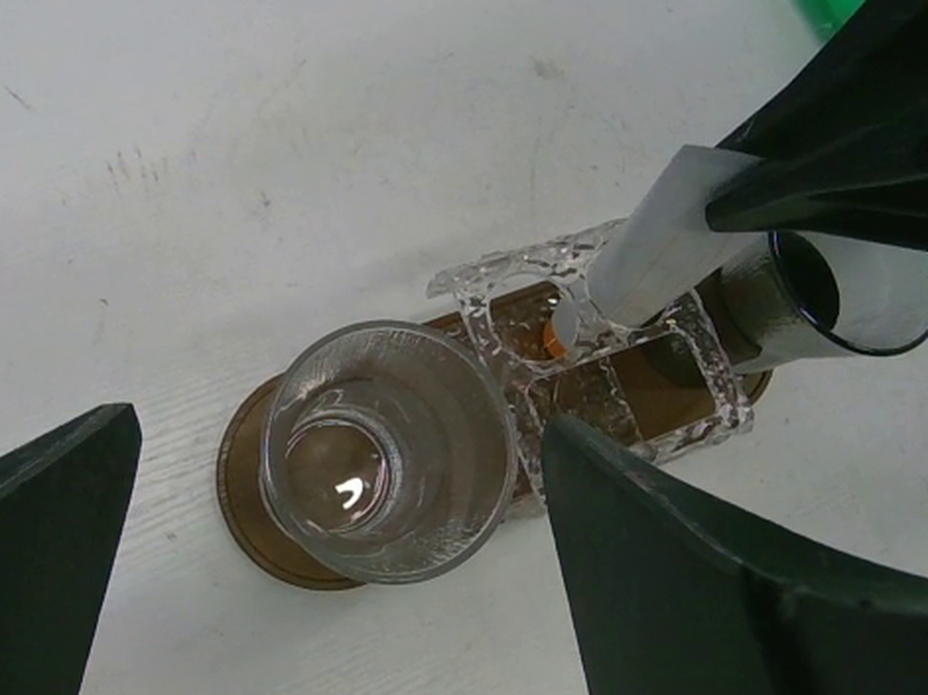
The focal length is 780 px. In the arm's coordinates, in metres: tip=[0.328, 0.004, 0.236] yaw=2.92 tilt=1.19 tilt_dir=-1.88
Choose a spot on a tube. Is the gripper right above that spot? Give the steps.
Tube: pixel (661, 243)
Where the gripper would land: (278, 486)
Gap right in the picture ≈ 0.121 m
Gap up in the picture ≈ 0.081 m
Picture right, in the arm's axes = (cos(yaw), sin(yaw)) = (cos(2.92), sin(2.92)) = (-0.976, 0.220)
Picture up, in the arm's axes = (-sin(yaw), cos(yaw)) = (-0.220, -0.976)
Move = gap right × picture right + gap up × picture up = 0.121 × (-0.976, 0.220) + 0.081 × (-0.220, -0.976) = (-0.136, -0.052) m
New position = tip + move = (0.328, 0.004) + (-0.136, -0.052) = (0.192, -0.048) m
Distance to move = √((-0.136)² + (-0.052)²) = 0.146 m
Lined up (within 0.02 m)? 0.146 ≥ 0.02, so no
